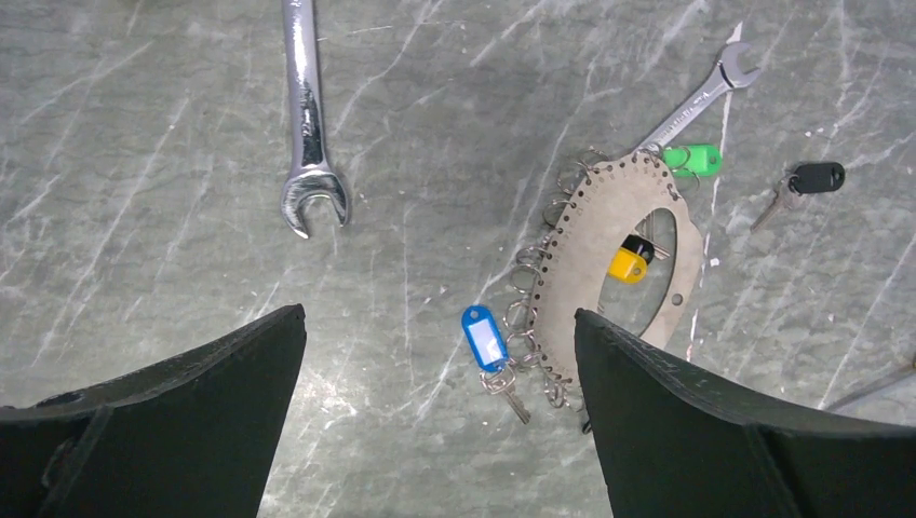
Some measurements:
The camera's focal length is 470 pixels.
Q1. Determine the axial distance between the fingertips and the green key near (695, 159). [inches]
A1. ~7.5 in

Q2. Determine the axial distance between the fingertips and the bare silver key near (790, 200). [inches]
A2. ~7.0 in

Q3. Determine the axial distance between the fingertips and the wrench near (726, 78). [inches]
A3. ~9.2 in

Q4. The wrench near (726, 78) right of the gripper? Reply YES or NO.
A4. YES

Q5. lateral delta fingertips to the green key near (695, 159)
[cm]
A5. right: 17.7 cm

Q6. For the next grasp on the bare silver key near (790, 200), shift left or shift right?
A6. right

